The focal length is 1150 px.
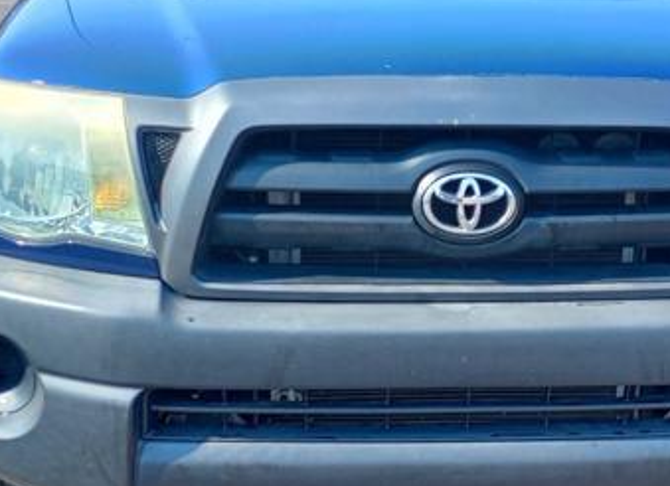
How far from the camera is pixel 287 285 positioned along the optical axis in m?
2.01

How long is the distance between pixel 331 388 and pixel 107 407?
377mm

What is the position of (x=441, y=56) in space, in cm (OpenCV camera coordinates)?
(19, -33, 203)

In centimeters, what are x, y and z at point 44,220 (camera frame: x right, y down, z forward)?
(-51, -4, 209)

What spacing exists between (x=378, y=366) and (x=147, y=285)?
0.42 meters

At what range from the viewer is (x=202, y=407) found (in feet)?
6.65

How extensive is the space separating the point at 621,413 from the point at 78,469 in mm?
956

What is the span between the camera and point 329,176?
1977mm

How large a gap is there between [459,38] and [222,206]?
54 centimetres

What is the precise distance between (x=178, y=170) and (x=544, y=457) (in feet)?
2.62

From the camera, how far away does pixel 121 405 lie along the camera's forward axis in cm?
199

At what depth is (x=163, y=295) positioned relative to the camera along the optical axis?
1994 mm

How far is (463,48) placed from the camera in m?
2.06

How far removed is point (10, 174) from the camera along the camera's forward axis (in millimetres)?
2122

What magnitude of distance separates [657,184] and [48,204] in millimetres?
1081

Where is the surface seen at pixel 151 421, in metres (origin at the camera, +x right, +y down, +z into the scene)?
(-0.32, 0.31, 2.04)

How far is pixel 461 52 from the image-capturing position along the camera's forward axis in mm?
2042

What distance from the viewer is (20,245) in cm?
210
